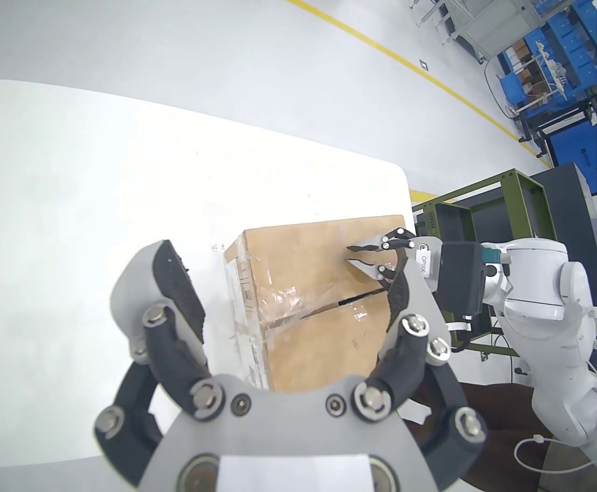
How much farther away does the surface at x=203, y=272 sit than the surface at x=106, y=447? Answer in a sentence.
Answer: The additional distance from the camera to the surface at x=203, y=272, beyond the surface at x=106, y=447, is 344 mm.
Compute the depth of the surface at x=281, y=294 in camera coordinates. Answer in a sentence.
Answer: The z-distance from the camera to the surface at x=281, y=294 is 281 mm.
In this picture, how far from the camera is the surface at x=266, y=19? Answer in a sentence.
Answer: Looking through the camera, the surface at x=266, y=19 is about 1402 mm away.
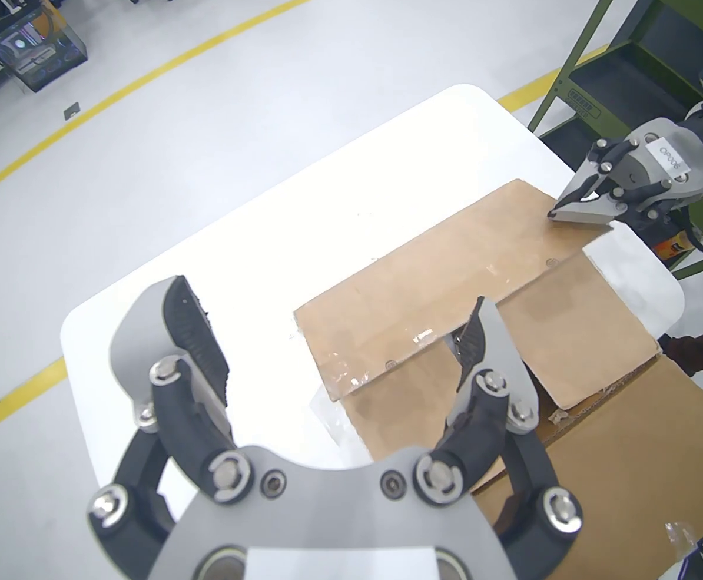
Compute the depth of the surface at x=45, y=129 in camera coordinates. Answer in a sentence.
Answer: The z-distance from the camera to the surface at x=45, y=129 is 1525 mm.
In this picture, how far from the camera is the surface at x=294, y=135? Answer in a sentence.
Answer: Looking through the camera, the surface at x=294, y=135 is about 1366 mm away.
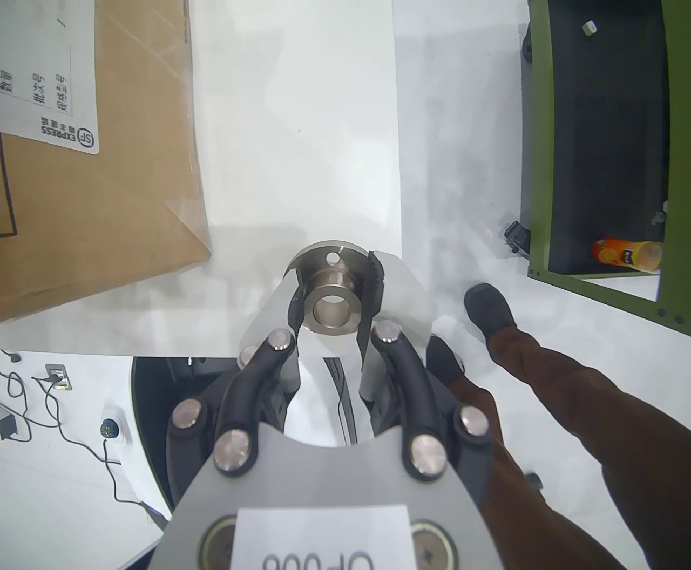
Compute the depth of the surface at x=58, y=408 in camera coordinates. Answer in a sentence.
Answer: The z-distance from the camera to the surface at x=58, y=408 is 1052 mm.
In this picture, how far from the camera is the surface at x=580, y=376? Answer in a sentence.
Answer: Looking through the camera, the surface at x=580, y=376 is about 438 mm away.
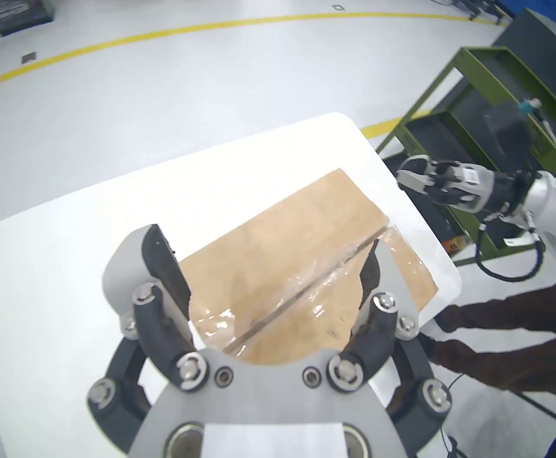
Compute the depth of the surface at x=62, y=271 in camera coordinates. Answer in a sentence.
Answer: The z-distance from the camera to the surface at x=62, y=271 is 377 mm.
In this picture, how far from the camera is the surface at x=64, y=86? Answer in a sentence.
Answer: Looking through the camera, the surface at x=64, y=86 is about 1250 mm away.
